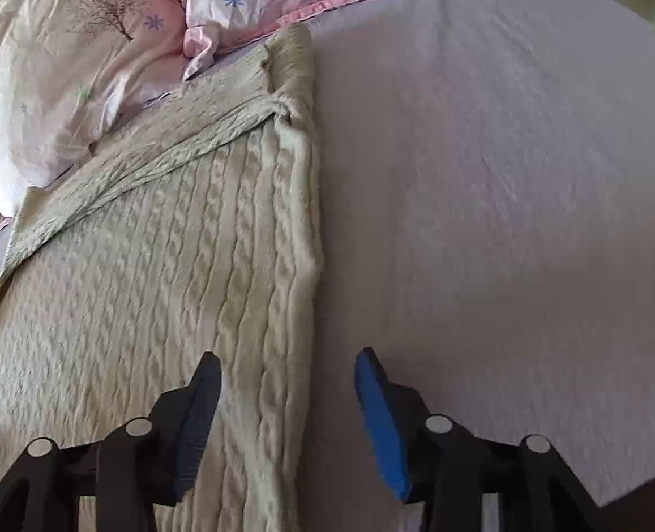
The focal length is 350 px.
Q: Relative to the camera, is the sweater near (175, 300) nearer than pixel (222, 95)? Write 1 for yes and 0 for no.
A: 1
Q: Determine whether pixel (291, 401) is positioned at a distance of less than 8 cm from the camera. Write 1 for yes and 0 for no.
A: 0
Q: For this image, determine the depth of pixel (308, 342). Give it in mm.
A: ~135 mm
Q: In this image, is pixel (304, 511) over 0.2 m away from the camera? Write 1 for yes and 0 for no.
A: 0
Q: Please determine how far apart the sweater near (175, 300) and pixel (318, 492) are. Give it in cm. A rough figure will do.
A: ~12 cm
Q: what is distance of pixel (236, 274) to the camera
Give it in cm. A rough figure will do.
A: ~16 cm
